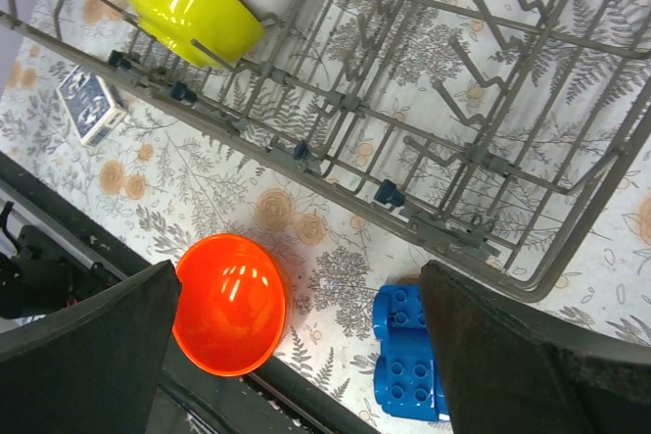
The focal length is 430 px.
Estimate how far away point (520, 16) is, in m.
0.31
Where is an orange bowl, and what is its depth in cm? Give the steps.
Position in the image: (230, 318)
Endpoints: (226, 376), (235, 235)
Apparent size = √((235 - 226)² + (376 - 235)²) = 141 px
Physical size ≈ 11.0 cm
Depth = focal length × physical size / apparent size = 430 × 11.0 / 141 = 33.5 cm
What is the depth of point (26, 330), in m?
0.09
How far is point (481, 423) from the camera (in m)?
0.10
